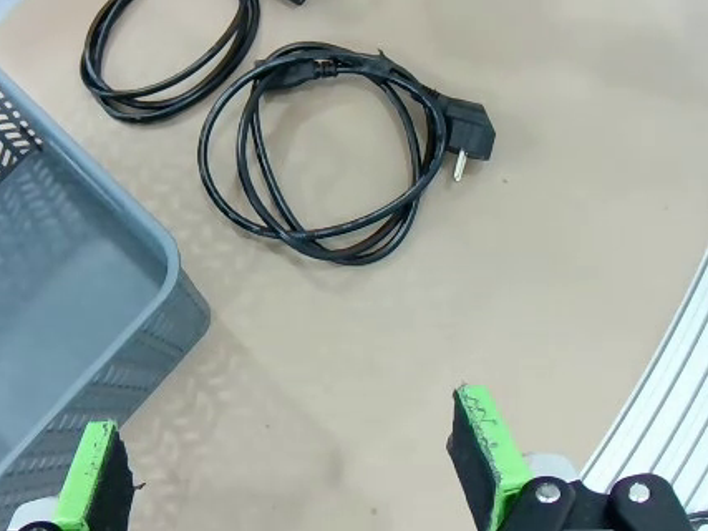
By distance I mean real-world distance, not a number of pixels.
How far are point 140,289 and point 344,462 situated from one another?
0.177m

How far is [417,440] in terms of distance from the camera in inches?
14.63

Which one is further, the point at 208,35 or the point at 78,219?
the point at 208,35

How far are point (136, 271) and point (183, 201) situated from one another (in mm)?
59

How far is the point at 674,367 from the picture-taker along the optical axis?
526mm

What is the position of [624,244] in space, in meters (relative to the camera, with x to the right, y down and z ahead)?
(0.197, -0.013, 0.407)

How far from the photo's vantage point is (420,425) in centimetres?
37.4

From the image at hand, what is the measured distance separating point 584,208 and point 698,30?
231 mm

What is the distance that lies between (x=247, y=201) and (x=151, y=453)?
7.21 inches

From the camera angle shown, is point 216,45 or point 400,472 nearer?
point 400,472

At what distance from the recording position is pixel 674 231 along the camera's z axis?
16.15 inches

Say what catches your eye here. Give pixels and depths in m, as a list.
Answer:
- angled plug [468, 135]: 0.386 m

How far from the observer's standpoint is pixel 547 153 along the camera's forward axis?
42.2 cm

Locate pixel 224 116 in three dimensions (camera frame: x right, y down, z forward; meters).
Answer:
(-0.094, -0.109, 0.423)

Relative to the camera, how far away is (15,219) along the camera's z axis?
1.300ft

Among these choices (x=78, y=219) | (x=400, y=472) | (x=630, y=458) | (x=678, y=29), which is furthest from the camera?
(x=630, y=458)

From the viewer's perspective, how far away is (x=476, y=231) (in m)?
0.406

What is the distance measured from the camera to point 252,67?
17.21 inches
